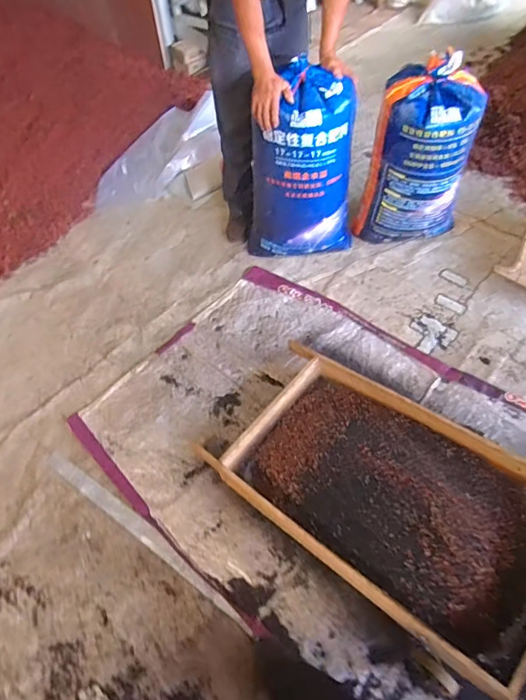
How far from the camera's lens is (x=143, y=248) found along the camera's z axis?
192.6 cm

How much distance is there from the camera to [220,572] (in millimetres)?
1213

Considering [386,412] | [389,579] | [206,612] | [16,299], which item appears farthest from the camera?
[16,299]

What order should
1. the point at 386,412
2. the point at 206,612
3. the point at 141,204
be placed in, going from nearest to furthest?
1. the point at 206,612
2. the point at 386,412
3. the point at 141,204

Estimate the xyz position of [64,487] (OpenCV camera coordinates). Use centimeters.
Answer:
(-60.1, 41.7, 137.6)

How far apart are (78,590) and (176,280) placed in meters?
1.11

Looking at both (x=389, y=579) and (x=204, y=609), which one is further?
(x=204, y=609)

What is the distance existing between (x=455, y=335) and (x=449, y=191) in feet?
1.67

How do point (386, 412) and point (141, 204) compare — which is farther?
point (141, 204)

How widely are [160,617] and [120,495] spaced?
0.35 metres

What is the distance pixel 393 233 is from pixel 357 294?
29.1 centimetres

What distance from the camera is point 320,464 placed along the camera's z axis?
127.5 centimetres

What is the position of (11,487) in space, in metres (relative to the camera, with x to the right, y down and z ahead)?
(-0.763, 0.417, 1.383)

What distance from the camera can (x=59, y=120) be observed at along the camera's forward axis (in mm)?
2249

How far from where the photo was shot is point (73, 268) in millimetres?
1871

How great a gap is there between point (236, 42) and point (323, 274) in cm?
83.0

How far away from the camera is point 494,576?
1.02 meters

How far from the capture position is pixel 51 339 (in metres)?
1.67

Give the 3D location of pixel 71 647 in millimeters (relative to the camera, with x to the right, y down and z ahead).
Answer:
(-482, 749, 1145)

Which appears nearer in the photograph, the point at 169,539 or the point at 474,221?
the point at 169,539

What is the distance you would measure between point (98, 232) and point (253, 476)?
1.29m

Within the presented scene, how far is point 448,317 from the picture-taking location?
1642mm

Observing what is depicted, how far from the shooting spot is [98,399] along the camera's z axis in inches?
61.30
